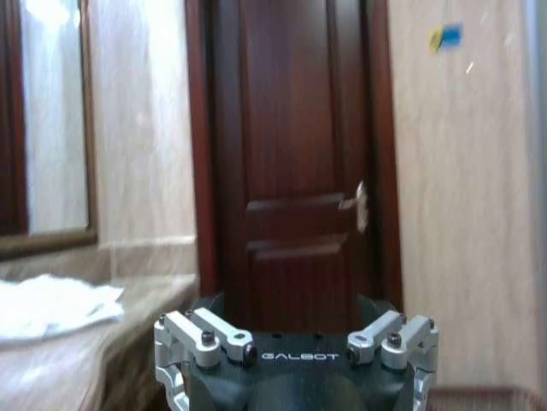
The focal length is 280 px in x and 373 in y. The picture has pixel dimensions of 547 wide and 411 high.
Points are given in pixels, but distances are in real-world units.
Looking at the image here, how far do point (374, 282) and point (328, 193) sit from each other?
0.343 meters

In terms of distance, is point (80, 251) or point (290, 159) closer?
point (80, 251)

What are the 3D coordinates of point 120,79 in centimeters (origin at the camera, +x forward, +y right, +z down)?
(119.8, -67.7, -42.1)

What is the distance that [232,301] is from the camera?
1249 millimetres

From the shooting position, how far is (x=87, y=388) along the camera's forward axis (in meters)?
0.470

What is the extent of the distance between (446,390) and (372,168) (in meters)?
0.715

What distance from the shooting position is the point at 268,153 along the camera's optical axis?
48.90 inches

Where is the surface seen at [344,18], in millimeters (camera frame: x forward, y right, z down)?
(1214, 294, -625)

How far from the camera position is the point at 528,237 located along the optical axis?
1.070 meters

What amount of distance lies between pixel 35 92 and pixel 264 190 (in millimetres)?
1055

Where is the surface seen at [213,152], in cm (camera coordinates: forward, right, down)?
(120.6, -27.8, -18.3)

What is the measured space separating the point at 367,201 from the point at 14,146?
1.541 m

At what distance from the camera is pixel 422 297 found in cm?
109.4

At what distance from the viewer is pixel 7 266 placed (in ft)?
2.489

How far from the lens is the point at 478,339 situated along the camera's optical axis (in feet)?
3.542

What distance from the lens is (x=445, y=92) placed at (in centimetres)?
109.3

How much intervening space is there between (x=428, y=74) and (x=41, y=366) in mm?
1352

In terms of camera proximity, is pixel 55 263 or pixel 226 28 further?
pixel 226 28

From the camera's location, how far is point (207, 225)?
114.5 cm

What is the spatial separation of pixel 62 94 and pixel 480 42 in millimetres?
1748
